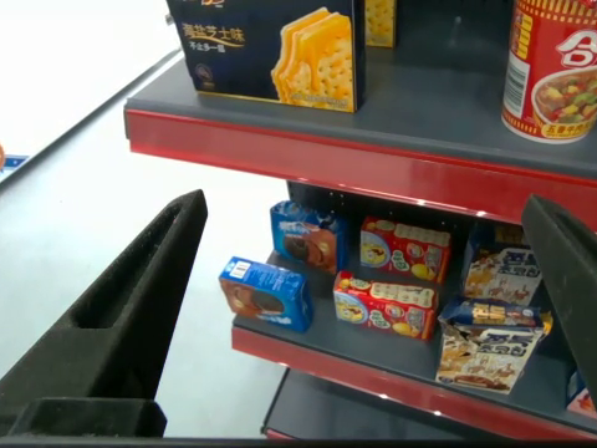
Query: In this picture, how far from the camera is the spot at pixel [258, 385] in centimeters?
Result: Roughly 120.7 cm.
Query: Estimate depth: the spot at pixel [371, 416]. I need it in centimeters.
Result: Roughly 84.2 cm.
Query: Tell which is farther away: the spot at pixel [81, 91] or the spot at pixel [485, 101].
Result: The spot at pixel [81, 91].
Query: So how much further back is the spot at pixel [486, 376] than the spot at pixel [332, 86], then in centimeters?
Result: Roughly 19.0 cm.
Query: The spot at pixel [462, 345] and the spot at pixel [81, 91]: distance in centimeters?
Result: Roughly 245.1 cm.
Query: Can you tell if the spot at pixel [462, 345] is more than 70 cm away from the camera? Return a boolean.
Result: False
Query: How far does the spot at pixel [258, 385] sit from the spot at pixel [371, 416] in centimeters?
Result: Roughly 46.0 cm.
